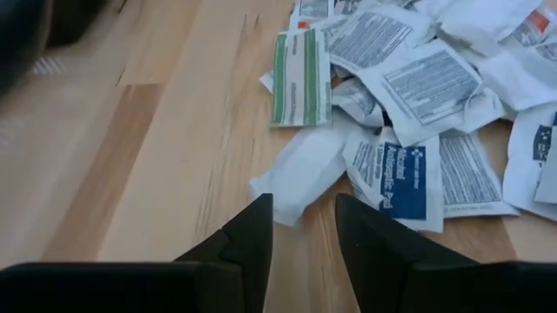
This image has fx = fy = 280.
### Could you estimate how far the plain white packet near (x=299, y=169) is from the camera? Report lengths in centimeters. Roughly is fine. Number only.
13

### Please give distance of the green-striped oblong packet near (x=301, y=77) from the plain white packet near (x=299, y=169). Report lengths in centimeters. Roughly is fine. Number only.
6

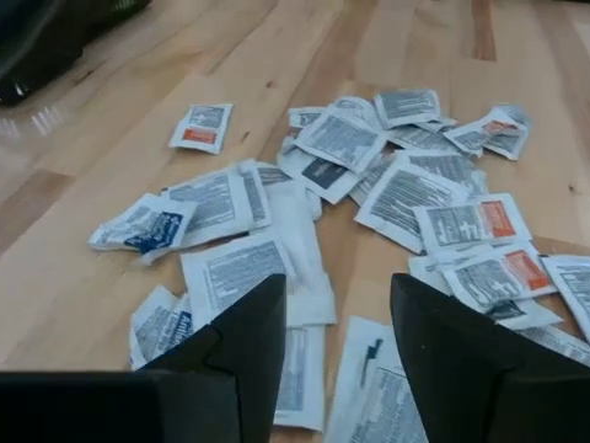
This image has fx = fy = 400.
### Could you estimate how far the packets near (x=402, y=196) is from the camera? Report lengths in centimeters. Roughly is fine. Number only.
23

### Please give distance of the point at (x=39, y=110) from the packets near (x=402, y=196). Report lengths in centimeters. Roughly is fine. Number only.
27

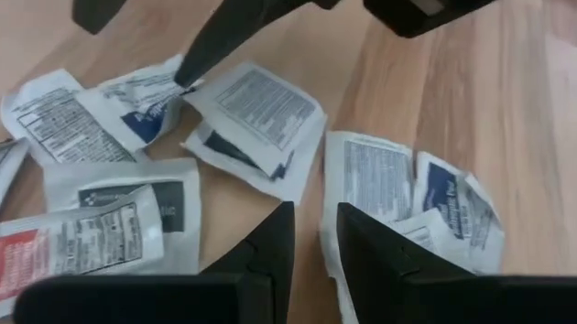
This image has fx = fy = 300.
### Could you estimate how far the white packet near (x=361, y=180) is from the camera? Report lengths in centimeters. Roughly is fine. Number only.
13

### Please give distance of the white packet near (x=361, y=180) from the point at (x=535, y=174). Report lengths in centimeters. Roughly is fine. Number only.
11

